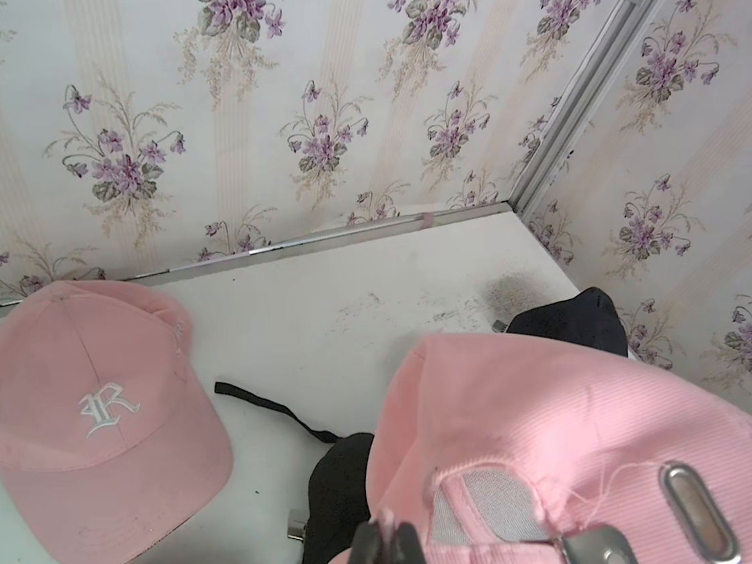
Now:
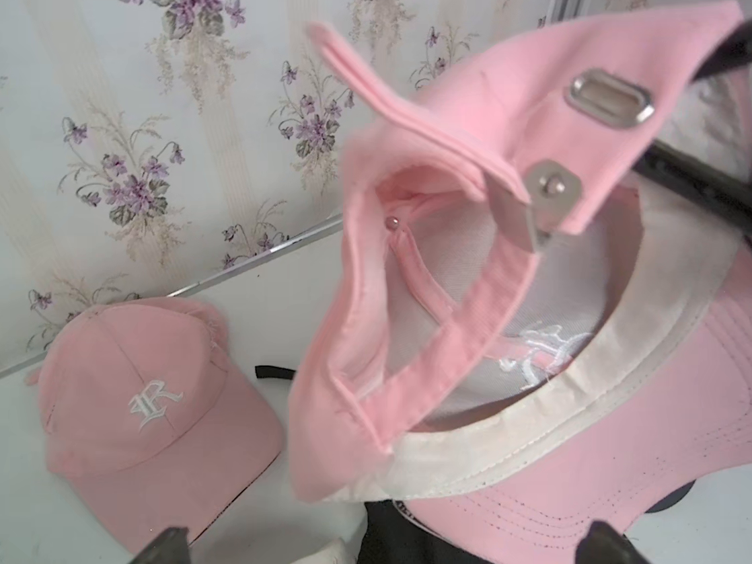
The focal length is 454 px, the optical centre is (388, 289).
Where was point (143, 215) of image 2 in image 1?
[128, 195]
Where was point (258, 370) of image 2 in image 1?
[218, 386]
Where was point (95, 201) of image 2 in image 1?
[80, 172]
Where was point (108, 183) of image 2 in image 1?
[99, 158]
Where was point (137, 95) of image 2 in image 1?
[153, 79]
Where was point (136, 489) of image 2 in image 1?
[72, 494]
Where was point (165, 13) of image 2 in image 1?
[203, 9]
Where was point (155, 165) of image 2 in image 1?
[153, 150]
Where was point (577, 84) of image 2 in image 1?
moved
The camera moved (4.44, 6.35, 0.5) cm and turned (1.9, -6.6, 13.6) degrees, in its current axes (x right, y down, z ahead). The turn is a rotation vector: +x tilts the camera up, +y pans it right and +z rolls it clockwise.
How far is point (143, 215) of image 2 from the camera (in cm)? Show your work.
Same point in image 1: (128, 195)
Lens distortion: small
Corrected for the turn = (128, 195) rotated by (-1.9, 6.6, -13.6) degrees = (182, 269)
Parallax in y = 269 - 215 = 54 px
Pixels from centre = 269 - 289 = -20 px
Depth = (focal length * move down - pixels from centre * move ahead) / parallax = (454 * 6.35 - (-20) * 0.5) / 54 = (2882.9 - (-10)) / 54 = 2892.9 / 54 = 53.6 cm
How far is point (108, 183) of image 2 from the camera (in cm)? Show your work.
Same point in image 1: (99, 158)
Lens distortion: small
Corrected for the turn = (99, 158) rotated by (-1.9, 6.6, -13.6) degrees = (150, 242)
Parallax in y = 242 - 183 = 59 px
Pixels from centre = 242 - 289 = -47 px
Depth = (focal length * move down - pixels from centre * move ahead) / parallax = (454 * 6.35 - (-47) * 0.5) / 59 = (2882.9 - (-23.5)) / 59 = 2906.4 / 59 = 49.3 cm
